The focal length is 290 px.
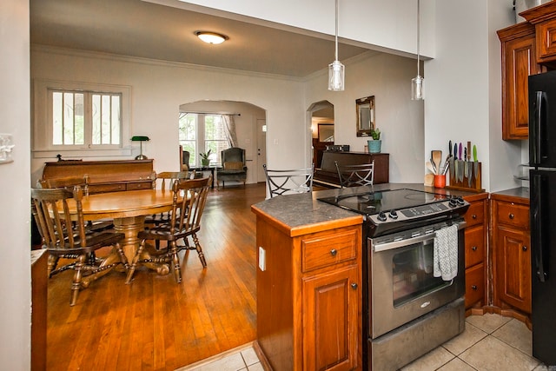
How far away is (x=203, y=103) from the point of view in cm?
916

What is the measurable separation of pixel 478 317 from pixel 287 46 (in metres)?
4.22

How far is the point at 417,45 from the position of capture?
258 centimetres

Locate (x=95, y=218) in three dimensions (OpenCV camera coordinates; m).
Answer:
(-1.53, 0.28, 2.43)

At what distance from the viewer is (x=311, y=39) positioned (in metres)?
4.26

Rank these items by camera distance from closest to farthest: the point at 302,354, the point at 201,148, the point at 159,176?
the point at 302,354, the point at 159,176, the point at 201,148

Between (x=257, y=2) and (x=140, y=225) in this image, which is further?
(x=140, y=225)

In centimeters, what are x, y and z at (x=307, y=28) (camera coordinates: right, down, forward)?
(22, -115, 213)

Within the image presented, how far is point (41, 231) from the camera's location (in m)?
2.33

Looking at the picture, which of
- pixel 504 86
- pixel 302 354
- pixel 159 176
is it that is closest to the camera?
pixel 302 354

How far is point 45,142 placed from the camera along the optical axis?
469 cm

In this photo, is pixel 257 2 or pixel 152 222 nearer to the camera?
pixel 257 2

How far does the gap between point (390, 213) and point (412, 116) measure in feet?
10.4

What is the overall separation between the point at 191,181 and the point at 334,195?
4.26 ft

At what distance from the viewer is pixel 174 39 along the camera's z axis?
14.3ft

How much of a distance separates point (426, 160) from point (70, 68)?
5.51 m

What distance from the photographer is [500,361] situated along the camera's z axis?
1.71 metres

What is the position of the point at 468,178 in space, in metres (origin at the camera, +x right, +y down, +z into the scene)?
(1.55, -0.06, 2.37)

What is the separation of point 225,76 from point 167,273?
4.42 meters

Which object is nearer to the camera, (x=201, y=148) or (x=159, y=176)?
(x=159, y=176)

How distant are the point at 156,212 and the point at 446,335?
240 centimetres

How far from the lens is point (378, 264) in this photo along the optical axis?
4.97ft

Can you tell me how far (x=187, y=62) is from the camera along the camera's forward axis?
550 cm
